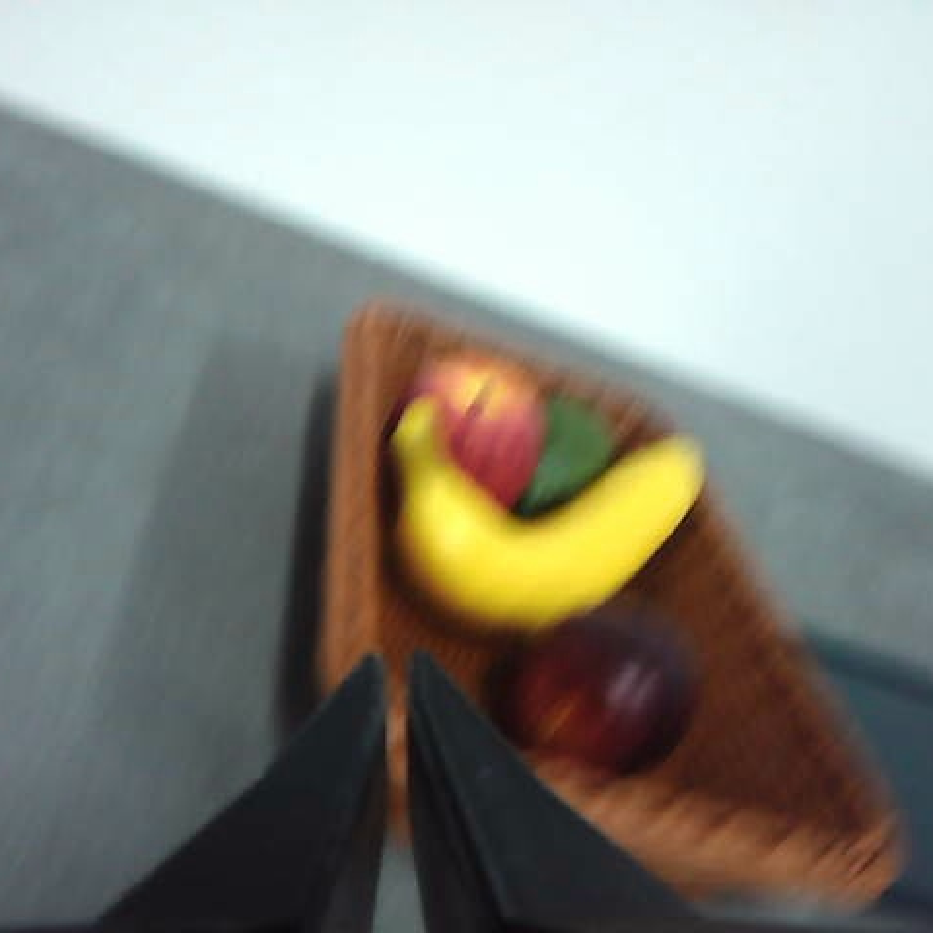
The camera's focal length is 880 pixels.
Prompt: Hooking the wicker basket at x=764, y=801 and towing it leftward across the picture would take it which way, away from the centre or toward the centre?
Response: toward the centre

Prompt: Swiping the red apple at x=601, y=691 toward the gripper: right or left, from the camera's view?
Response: left

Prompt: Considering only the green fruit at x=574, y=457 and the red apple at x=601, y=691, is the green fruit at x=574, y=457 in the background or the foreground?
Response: the background

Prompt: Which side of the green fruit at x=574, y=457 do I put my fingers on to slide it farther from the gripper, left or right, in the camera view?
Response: left

